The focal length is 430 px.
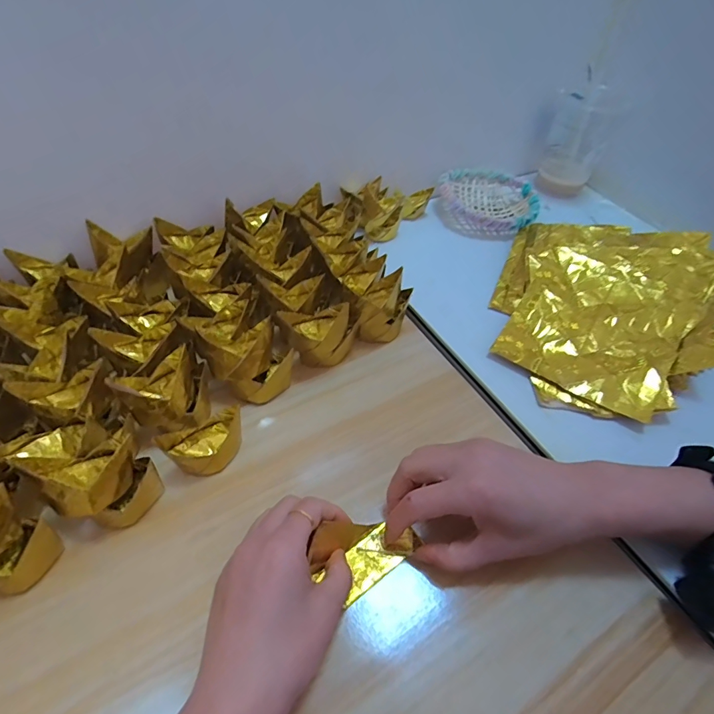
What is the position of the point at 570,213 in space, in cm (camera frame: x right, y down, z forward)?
(29.7, -20.0, 60.3)

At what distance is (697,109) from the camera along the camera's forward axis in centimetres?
38.6

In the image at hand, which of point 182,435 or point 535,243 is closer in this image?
point 182,435

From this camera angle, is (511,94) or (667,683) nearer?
(667,683)

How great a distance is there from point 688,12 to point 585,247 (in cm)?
20.1

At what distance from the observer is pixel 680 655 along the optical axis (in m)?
0.26

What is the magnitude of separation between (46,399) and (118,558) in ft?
0.40

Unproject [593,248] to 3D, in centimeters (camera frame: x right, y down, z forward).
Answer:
(25.0, -11.4, 45.9)

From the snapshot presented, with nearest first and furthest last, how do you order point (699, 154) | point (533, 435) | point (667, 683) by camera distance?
point (667, 683) → point (533, 435) → point (699, 154)

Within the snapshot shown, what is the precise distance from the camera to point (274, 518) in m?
0.26

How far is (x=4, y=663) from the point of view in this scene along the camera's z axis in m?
0.25

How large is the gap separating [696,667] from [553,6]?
0.61m

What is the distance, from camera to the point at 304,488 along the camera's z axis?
0.33 metres

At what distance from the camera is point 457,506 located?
254mm

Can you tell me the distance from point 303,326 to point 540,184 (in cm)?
45.9

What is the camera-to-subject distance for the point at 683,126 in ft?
1.41

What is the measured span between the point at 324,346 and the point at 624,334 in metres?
0.28

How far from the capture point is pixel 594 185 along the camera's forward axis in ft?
2.07

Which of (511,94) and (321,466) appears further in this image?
(511,94)

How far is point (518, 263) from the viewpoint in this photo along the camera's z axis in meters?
0.49

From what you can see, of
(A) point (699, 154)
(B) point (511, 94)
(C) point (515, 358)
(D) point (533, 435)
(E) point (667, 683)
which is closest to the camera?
(E) point (667, 683)

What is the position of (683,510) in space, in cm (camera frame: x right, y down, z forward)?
(19.3, 9.1, 25.7)

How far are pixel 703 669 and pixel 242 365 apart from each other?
1.175ft
